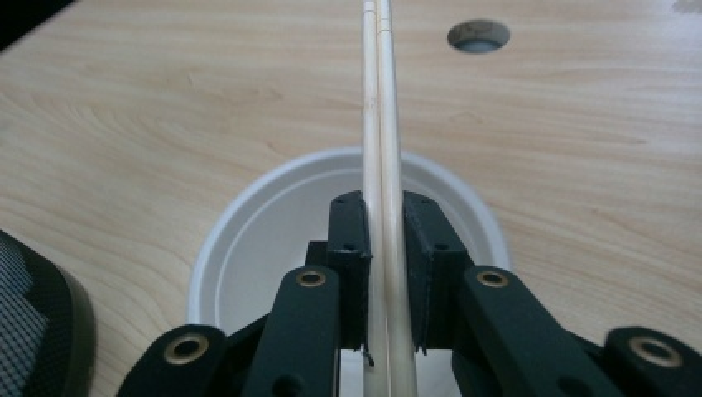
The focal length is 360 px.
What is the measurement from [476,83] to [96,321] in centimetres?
28.8

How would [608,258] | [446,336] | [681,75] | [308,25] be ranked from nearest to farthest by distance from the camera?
1. [446,336]
2. [608,258]
3. [681,75]
4. [308,25]

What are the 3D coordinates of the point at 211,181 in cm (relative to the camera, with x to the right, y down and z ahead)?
(-9.7, -1.2, 25.2)

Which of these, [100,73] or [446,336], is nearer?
[446,336]

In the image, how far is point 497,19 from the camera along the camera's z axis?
30.3 cm

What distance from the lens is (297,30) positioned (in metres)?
0.349

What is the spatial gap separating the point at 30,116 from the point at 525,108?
1.441 ft

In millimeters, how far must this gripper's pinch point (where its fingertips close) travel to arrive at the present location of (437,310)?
41

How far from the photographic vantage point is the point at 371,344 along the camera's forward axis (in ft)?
0.260

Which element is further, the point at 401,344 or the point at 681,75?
the point at 681,75

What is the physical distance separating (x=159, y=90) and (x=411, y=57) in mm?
230

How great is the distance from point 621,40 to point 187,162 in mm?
332

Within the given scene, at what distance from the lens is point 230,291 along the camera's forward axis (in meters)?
0.166

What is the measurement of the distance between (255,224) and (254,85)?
0.173 m

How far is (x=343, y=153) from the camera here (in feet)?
0.601

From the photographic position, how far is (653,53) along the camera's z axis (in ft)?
0.813

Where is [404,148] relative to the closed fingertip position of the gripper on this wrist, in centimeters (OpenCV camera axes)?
(2.7, -4.0, 12.6)

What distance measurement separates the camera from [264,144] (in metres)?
0.264

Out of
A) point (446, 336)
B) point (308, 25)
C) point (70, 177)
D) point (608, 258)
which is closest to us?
point (446, 336)

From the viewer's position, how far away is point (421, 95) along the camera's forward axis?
26.5 centimetres

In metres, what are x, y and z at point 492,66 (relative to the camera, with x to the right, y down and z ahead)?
(0.107, -0.099, 0.269)

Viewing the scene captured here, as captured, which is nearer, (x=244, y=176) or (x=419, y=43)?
(x=244, y=176)

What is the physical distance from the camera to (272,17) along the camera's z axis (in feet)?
1.227

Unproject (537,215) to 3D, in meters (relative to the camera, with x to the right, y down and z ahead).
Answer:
(0.101, 0.010, 0.193)

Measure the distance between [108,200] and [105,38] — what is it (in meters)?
0.269

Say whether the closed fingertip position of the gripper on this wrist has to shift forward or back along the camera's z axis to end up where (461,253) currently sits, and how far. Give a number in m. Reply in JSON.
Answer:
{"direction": "back", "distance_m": 0.038}

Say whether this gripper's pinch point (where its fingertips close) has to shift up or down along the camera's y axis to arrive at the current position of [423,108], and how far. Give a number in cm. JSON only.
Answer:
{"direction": "up", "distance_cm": 7.1}
